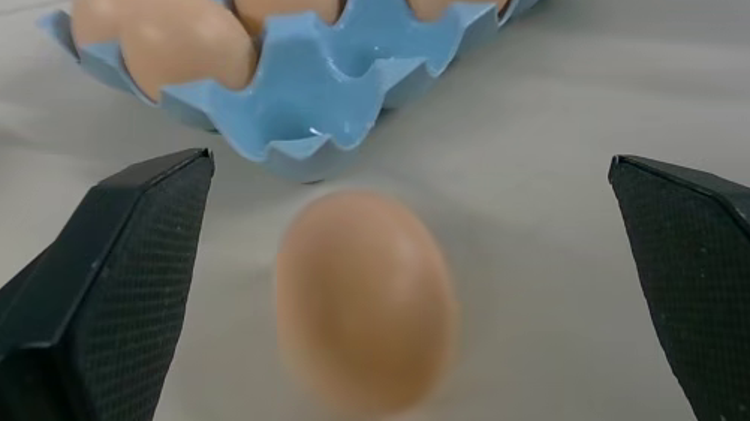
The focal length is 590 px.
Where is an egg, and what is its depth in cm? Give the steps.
Position in the image: (367, 312)
Edges: (366, 191), (366, 415)
Apparent span = 415 − 191 = 224 px
Physical span ≈ 4.8 cm
Distance from the camera = focal length × physical span / apparent span = 590 × 4.8 / 224 = 12.6 cm
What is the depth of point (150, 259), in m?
0.07
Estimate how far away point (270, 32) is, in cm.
20.1
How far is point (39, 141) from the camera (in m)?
0.21
